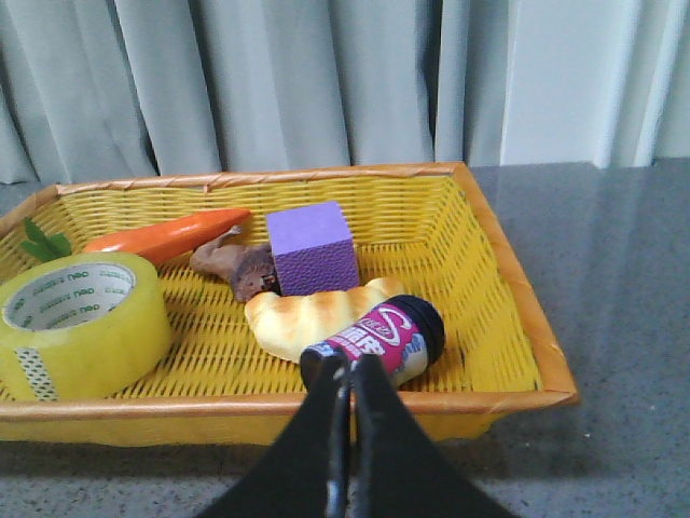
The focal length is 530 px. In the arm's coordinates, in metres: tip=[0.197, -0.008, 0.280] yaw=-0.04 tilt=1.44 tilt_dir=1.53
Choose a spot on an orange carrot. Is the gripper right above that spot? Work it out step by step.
Orange carrot: at (162, 242)
Where the gripper would land: below the picture
Offset right in the picture ≈ -0.163 m
Offset up in the picture ≈ 0.315 m
Picture right, in the arm's axes = (cos(yaw), sin(yaw)) = (cos(-0.04), sin(-0.04)) = (0.999, -0.040)
Picture up, in the arm's axes = (-sin(yaw), cos(yaw)) = (0.040, 0.999)
Move = offset right * picture right + offset up * picture up = -0.163 * (0.999, -0.040) + 0.315 * (0.040, 0.999) = (-0.150, 0.321) m
Target = tip + move = (0.197, -0.008) + (-0.150, 0.321) = (0.047, 0.313) m
Length of the move = sqrt((-0.150)^2 + 0.321^2) = 0.354 m
Lined up (within 0.02 m)? 0.354 >= 0.02, so no
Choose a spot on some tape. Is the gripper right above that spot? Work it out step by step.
Tape: at (84, 326)
Where the gripper would land: below the picture
Offset right in the picture ≈ -0.168 m
Offset up in the picture ≈ 0.180 m
Picture right, in the arm's axes = (cos(yaw), sin(yaw)) = (cos(-0.04), sin(-0.04)) = (0.999, -0.040)
Picture up, in the arm's axes = (-sin(yaw), cos(yaw)) = (0.040, 0.999)
Move = offset right * picture right + offset up * picture up = -0.168 * (0.999, -0.040) + 0.180 * (0.040, 0.999) = (-0.161, 0.187) m
Target = tip + move = (0.197, -0.008) + (-0.161, 0.187) = (0.036, 0.179) m
Length of the move = sqrt((-0.161)^2 + 0.187^2) = 0.247 m
Lined up (within 0.02 m)? 0.247 >= 0.02, so no
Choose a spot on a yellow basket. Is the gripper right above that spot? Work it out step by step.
Yellow basket: at (423, 221)
Where the gripper would land: below the picture
Offset right in the picture ≈ 0.062 m
Offset up in the picture ≈ 0.340 m
Picture right, in the arm's axes = (cos(yaw), sin(yaw)) = (cos(-0.04), sin(-0.04)) = (0.999, -0.040)
Picture up, in the arm's axes = (-sin(yaw), cos(yaw)) = (0.040, 0.999)
Move = offset right * picture right + offset up * picture up = 0.062 * (0.999, -0.040) + 0.340 * (0.040, 0.999) = (0.076, 0.337) m
Target = tip + move = (0.197, -0.008) + (0.076, 0.337) = (0.273, 0.329) m
Length of the move = sqrt(0.076^2 + 0.337^2) = 0.345 m
Lined up (within 0.02 m)? 0.345 >= 0.02, so no
